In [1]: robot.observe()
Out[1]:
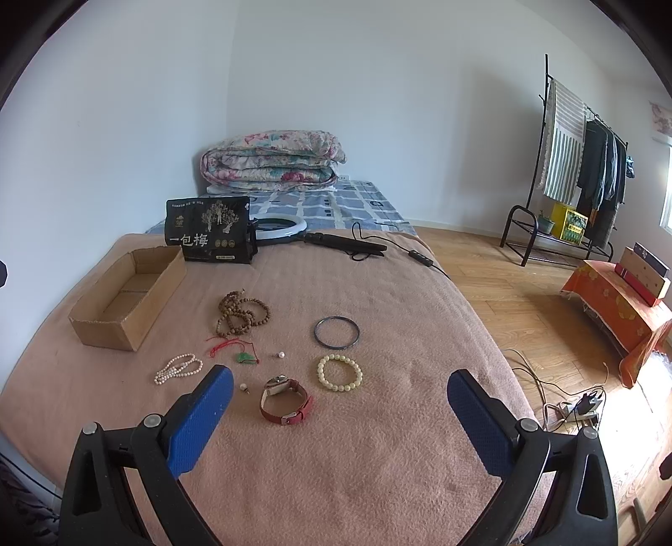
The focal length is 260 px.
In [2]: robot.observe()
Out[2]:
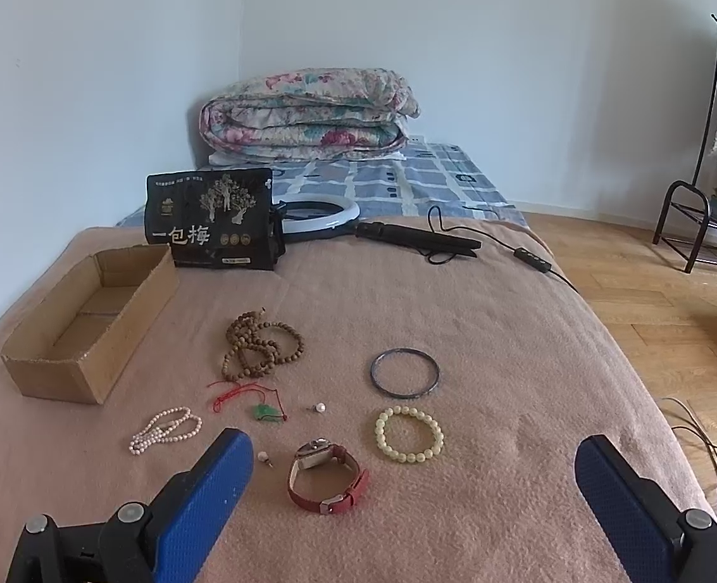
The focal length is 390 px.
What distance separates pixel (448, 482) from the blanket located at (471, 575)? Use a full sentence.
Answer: distance from pixel (448, 482) to the blanket located at (471, 575) is roughly 8.2 cm
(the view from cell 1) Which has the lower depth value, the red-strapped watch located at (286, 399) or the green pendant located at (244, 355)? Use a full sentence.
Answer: When the red-strapped watch located at (286, 399) and the green pendant located at (244, 355) are compared by distance to the camera, the closer is the red-strapped watch.
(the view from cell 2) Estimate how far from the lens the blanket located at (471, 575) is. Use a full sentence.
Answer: Along the camera's viewing axis, the blanket located at (471, 575) is 20.6 cm out.
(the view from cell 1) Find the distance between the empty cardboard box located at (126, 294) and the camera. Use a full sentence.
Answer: The camera is separated from the empty cardboard box located at (126, 294) by 41.7 cm.
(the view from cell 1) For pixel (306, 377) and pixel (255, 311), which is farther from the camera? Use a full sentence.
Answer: As for pixel (306, 377) and pixel (255, 311), the farther away is pixel (255, 311).
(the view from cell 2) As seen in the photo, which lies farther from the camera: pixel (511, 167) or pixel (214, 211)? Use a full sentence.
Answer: Depth comparison of pixel (511, 167) and pixel (214, 211): the farther is pixel (511, 167).
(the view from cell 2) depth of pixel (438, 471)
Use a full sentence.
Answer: From the lens, pixel (438, 471) is about 28.6 cm away.
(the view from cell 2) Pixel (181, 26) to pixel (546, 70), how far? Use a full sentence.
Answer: A string stretched from pixel (181, 26) to pixel (546, 70) would measure 153.5 cm.
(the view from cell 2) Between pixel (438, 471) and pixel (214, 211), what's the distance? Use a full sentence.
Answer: Pixel (438, 471) and pixel (214, 211) sit about 48.4 cm from each other.
